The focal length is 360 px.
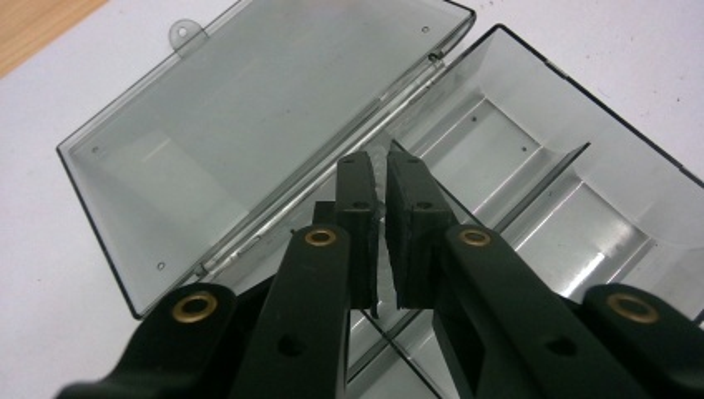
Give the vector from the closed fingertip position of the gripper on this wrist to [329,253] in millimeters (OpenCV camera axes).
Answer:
(-14, 9, -39)

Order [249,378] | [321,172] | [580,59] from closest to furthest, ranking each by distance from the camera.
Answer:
[249,378], [321,172], [580,59]

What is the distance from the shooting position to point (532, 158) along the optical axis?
6.99 inches

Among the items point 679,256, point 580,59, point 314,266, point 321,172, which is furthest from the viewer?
point 580,59

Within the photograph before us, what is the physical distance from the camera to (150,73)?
0.203 meters

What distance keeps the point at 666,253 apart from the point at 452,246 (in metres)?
0.155

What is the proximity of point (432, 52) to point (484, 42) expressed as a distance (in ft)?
0.070

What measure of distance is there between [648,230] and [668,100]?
0.242ft

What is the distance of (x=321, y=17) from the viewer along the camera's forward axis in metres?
0.207

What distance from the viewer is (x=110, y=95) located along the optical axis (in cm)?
20.2

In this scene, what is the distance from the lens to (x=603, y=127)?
0.141m

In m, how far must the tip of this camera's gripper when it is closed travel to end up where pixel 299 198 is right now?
0.041

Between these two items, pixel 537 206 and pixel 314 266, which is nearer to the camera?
pixel 314 266

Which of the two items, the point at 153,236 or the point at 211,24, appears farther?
the point at 211,24

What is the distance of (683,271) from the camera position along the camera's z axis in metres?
0.163

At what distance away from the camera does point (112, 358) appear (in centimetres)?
16.8

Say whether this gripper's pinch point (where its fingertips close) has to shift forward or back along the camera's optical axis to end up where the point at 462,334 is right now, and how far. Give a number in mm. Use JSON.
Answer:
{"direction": "back", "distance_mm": 36}

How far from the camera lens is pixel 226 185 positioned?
18.5 cm

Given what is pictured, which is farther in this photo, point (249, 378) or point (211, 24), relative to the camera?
point (211, 24)

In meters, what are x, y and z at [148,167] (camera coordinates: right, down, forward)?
(-0.108, -0.017, 0.190)

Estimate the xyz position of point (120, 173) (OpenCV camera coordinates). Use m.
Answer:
(-0.123, -0.014, 0.190)

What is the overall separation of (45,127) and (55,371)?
0.129 metres

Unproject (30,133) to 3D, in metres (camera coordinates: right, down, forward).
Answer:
(-0.179, -0.037, 0.199)

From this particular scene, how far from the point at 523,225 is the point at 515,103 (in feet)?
0.190

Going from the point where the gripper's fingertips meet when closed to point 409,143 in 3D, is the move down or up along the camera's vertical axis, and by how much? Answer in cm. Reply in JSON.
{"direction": "up", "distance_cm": 3.0}

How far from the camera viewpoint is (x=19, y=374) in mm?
169

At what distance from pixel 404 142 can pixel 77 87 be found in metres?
0.188
